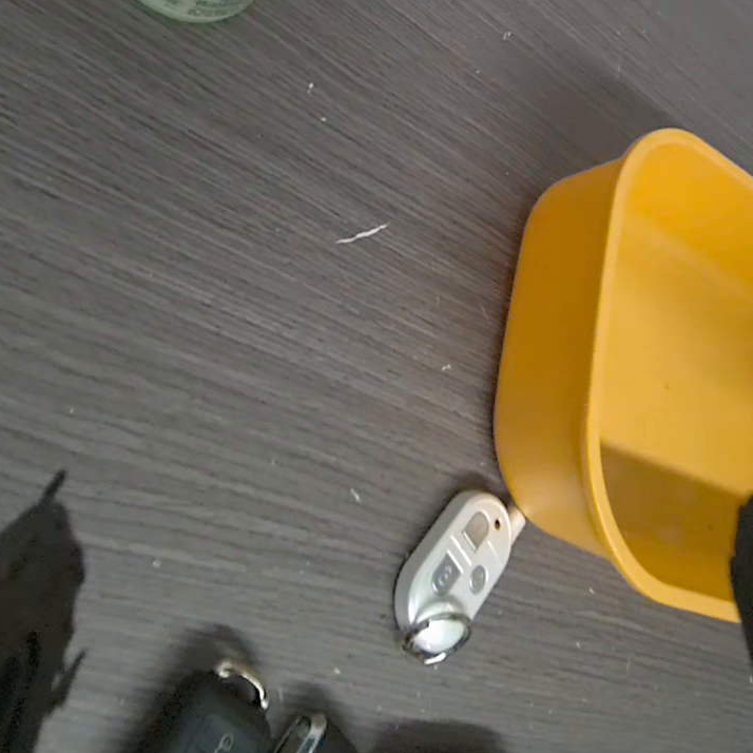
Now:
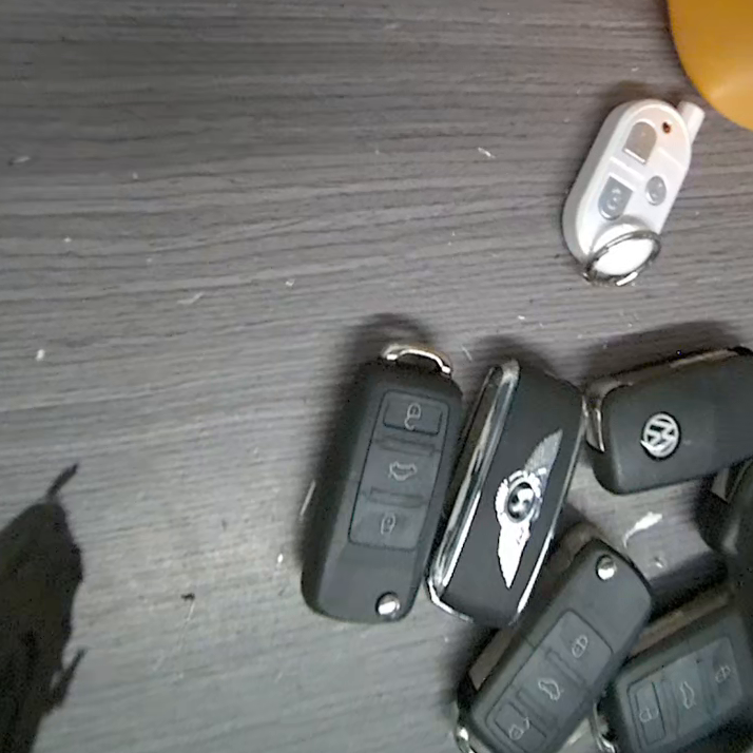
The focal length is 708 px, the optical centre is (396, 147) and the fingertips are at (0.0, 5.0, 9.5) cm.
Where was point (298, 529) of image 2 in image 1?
out of view
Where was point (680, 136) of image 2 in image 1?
[505, 536]
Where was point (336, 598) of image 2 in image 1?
out of view
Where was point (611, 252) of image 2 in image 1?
[429, 628]
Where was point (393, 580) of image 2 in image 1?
out of view
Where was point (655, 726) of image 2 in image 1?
out of view
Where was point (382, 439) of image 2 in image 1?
out of view
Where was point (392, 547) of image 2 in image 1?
out of view
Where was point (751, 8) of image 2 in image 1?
[557, 430]
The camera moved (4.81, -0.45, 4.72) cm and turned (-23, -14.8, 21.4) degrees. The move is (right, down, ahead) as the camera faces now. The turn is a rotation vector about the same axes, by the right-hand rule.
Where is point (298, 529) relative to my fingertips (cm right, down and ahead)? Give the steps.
In image 1: out of view, so can't triangulate
Estimated depth ≈ 19.9 cm
Right of the camera ≈ -2.8 cm
Down from the camera ≈ 10.1 cm
From the fingertips = (right, down, depth) - fingertips = (-2.8, 10.1, 19.9) - (0.0, 5.0, 9.5) = (-2.8, 5.1, 10.4) cm
Between the fingers? no
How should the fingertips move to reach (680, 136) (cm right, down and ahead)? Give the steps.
In image 1: (505, 536)
Lens distortion: small, but non-square pixels can throw off triangulation
Estimated depth ≈ 22.3 cm
Right of the camera = (x - centre x) * depth / focal length = (680 - 396) * 22.3 / 708 = 8.9 cm
Down from the camera = (y - centre y) * depth / focal length = (136 - 147) * 22.3 / 708 = -0.3 cm
From the fingertips = (right, down, depth) - fingertips = (8.9, -0.3, 22.3) - (0.0, 5.0, 9.5) = (8.9, -5.3, 12.8) cm
Between the fingers? no
